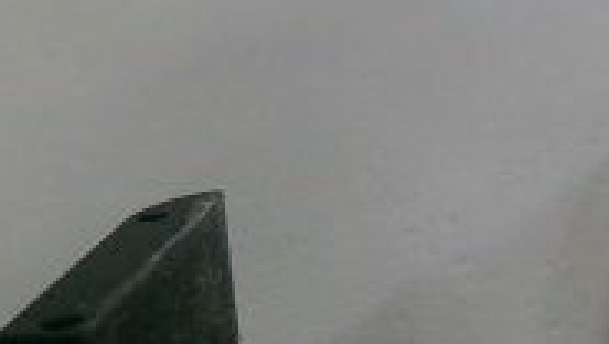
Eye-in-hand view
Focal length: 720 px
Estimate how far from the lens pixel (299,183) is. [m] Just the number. 0.151
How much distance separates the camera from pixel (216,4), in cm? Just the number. 17.4
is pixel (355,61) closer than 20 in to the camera yep
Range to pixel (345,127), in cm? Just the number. 15.7
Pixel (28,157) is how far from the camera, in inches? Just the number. 6.3
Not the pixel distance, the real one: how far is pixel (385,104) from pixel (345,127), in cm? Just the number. 1.0
